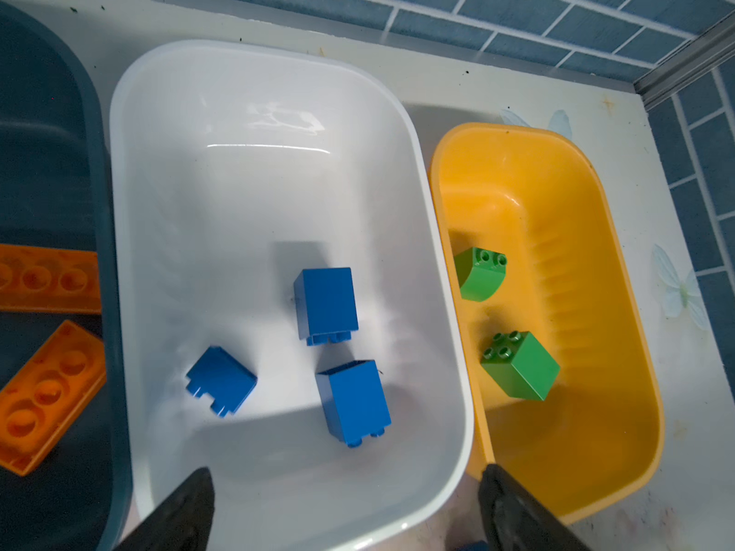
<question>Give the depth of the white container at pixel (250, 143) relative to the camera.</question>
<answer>21.0 cm</answer>
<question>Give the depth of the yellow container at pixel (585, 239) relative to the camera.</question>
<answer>27.1 cm</answer>
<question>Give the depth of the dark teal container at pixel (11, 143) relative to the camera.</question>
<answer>16.6 cm</answer>
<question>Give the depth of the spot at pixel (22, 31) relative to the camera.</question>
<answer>13.2 cm</answer>
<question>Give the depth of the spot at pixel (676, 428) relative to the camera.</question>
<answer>34.6 cm</answer>
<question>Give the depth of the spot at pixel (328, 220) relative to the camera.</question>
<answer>23.0 cm</answer>
